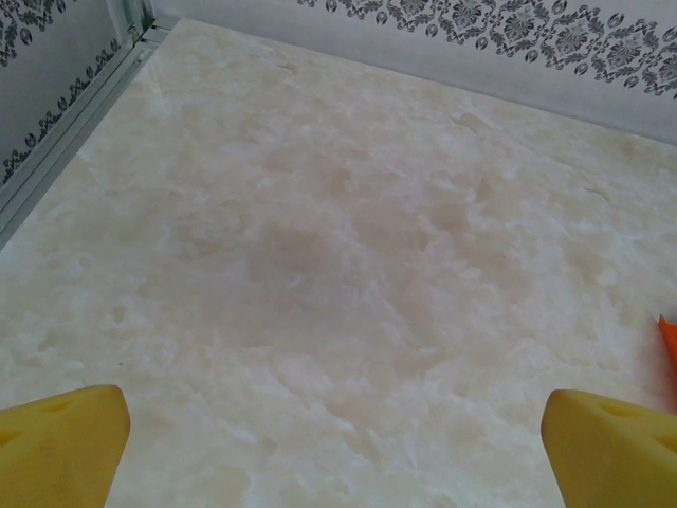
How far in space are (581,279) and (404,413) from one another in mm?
213

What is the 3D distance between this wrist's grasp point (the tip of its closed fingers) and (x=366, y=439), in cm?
21.5

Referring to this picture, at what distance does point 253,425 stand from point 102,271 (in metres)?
0.169

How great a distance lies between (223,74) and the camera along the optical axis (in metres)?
0.460

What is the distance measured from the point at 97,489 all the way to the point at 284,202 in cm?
31.1

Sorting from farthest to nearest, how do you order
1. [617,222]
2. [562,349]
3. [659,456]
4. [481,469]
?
[617,222]
[562,349]
[481,469]
[659,456]

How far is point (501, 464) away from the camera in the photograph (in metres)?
0.289

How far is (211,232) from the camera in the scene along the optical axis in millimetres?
355

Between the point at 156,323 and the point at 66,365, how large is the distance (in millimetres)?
64

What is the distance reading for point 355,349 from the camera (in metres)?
0.318

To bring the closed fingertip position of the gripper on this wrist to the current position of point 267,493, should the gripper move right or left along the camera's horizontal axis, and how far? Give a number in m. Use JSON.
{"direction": "left", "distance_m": 0.042}

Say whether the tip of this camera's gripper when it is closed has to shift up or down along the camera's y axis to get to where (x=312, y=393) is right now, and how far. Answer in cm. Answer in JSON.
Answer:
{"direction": "down", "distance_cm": 6.3}

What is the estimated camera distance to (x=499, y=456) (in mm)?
291

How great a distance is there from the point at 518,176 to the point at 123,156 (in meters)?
0.394

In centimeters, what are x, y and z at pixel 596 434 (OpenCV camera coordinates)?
(4.9, 3.3, 7.7)

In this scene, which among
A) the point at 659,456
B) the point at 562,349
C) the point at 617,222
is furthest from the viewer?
the point at 617,222

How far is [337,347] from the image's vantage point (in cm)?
31.7

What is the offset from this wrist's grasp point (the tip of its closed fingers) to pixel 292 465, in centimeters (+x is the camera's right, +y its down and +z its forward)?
(-2.7, 10.2, 17.9)

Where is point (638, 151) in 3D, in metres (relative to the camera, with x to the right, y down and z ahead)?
(0.359, -0.124, 0.481)

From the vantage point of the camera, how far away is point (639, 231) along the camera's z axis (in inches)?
16.44

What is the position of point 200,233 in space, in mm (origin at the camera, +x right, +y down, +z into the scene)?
(-111, -21, 353)

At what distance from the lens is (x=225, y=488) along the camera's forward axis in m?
0.261

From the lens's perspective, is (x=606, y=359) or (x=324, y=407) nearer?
(x=324, y=407)

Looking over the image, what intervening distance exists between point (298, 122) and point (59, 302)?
27.5 cm

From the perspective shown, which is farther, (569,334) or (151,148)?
(151,148)

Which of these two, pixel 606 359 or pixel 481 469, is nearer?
pixel 481 469

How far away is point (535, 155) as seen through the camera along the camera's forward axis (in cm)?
45.6
